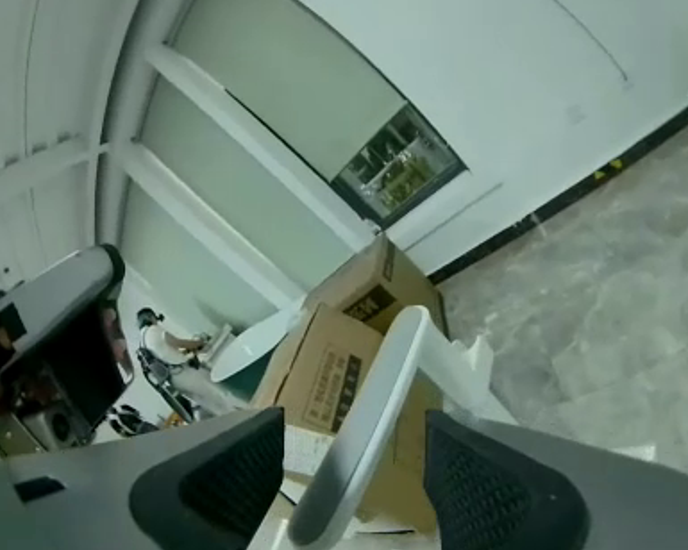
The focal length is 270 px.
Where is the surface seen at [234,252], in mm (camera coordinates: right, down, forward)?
(-843, -175, 2019)

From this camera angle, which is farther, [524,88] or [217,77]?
[217,77]

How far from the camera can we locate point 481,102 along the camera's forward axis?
1.055m

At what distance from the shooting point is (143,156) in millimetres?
1856

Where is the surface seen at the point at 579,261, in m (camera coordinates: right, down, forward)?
(0.954, -0.059, 0.887)

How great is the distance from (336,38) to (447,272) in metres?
1.486

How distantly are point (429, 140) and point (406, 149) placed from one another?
0.489ft

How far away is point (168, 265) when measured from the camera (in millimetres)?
2604

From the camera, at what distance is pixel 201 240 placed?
205.8cm

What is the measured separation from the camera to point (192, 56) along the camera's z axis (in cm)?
140.0

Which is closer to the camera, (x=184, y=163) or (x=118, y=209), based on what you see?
(x=184, y=163)

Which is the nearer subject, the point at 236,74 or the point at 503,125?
the point at 503,125

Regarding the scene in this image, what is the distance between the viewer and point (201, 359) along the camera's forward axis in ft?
7.652

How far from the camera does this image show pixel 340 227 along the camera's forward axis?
1.613m

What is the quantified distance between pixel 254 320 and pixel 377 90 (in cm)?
224.0

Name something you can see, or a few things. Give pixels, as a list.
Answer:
- white handle [374, 393]

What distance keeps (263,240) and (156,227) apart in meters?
1.272

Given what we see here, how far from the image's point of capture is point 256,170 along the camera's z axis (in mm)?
1714
